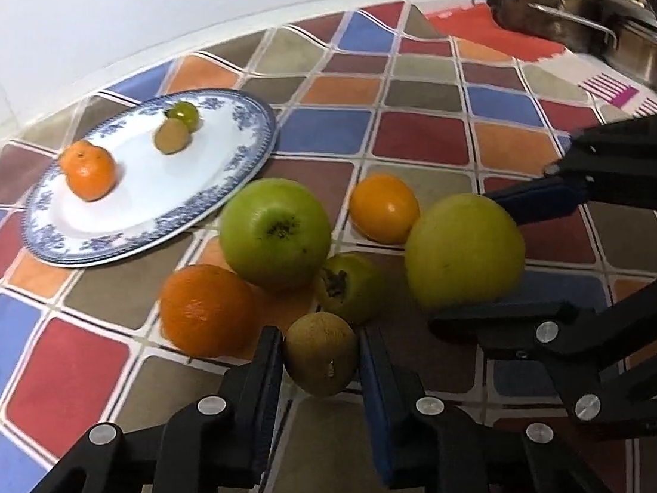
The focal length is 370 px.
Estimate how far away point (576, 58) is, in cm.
41.2
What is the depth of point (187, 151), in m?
0.268
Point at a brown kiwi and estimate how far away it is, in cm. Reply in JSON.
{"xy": [323, 353], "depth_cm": 11.4}
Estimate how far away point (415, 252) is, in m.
0.135
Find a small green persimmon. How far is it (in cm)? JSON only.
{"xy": [349, 287], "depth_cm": 14.4}
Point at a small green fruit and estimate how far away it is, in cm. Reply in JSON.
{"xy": [182, 114], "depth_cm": 27.6}
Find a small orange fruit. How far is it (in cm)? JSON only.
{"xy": [384, 208], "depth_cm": 17.3}
